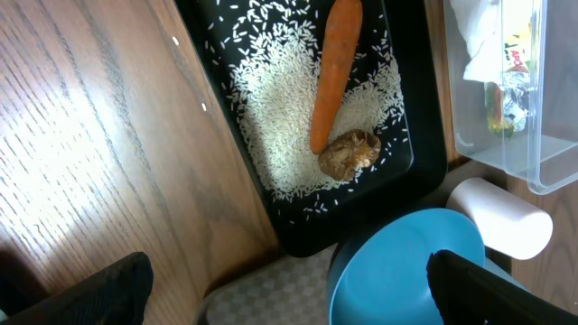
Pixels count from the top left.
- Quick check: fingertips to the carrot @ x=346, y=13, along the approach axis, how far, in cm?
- approximately 19.3 centimetres
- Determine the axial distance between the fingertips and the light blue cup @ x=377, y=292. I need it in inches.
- approximately 7.6 inches
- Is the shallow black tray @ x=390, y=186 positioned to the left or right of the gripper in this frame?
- right
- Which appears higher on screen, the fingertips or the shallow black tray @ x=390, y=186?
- the shallow black tray @ x=390, y=186
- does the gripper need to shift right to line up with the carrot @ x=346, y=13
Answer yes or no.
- yes
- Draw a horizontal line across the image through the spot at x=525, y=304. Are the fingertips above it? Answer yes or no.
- yes
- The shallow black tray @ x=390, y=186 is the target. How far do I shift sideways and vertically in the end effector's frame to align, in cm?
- right: 11.1 centimetres and down: 9.4 centimetres
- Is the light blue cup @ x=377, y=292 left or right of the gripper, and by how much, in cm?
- right: 11.1 centimetres
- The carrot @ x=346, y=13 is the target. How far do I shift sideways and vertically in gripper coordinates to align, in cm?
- right: 4.4 centimetres and up: 7.7 centimetres
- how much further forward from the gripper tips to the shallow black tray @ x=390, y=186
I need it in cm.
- approximately 21.2 centimetres
